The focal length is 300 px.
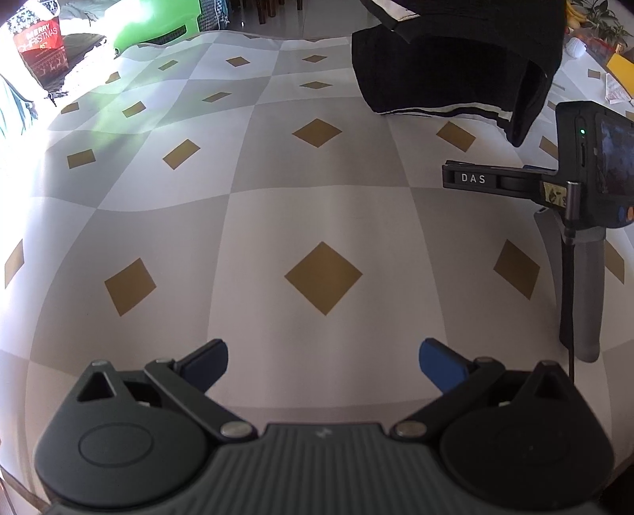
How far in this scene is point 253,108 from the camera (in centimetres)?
35.3

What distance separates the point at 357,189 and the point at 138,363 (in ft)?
0.782

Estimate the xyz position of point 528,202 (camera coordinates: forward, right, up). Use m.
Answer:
(0.259, 0.223, 0.078)

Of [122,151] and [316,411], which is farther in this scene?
[122,151]

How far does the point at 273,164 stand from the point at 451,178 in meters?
0.174

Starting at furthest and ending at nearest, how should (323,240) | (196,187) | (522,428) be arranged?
(196,187) → (323,240) → (522,428)

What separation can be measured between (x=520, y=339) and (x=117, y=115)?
66.7 centimetres

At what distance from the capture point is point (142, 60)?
1.698 ft

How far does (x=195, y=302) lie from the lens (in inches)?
8.40

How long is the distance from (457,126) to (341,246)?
24.7 cm

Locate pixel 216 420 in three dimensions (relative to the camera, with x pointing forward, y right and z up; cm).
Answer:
(6.4, -2.7, -3.6)

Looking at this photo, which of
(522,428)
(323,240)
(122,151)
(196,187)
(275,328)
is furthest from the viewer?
(122,151)

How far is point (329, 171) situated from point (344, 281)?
0.401ft

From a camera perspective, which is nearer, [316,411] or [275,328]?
[316,411]

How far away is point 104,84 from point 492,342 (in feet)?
2.803

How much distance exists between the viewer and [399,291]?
212mm

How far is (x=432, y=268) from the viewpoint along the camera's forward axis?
222mm

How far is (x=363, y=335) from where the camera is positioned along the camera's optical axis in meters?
0.196

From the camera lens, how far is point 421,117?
329 mm

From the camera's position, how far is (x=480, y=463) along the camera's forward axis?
44 mm

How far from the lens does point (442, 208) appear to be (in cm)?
25.3

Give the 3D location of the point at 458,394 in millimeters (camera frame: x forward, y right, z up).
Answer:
(73, 38, -34)
